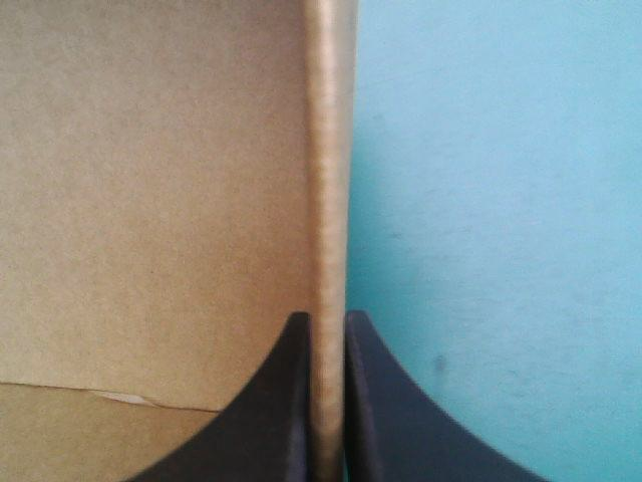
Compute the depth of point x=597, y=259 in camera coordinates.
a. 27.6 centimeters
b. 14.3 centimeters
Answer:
a. 27.6 centimeters
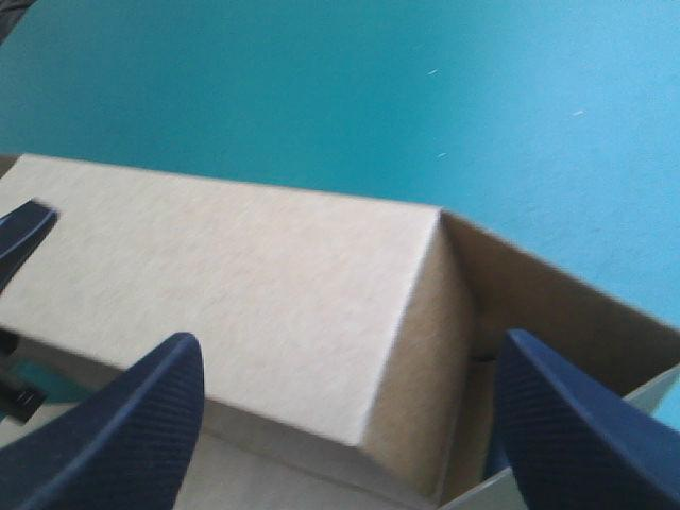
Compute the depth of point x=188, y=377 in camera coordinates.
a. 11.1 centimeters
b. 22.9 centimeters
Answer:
a. 11.1 centimeters
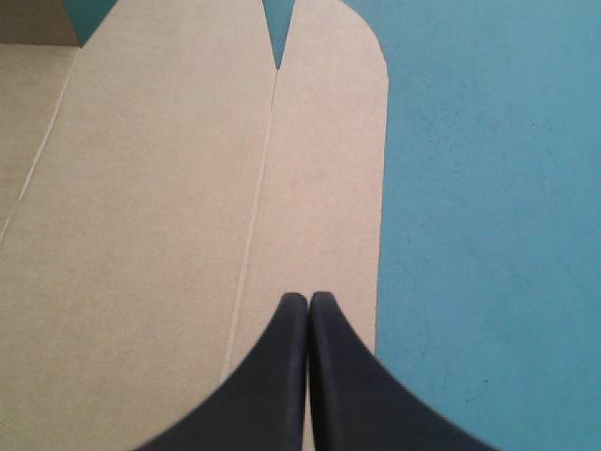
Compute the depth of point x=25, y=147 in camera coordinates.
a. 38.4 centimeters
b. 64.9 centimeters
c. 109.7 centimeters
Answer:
a. 38.4 centimeters
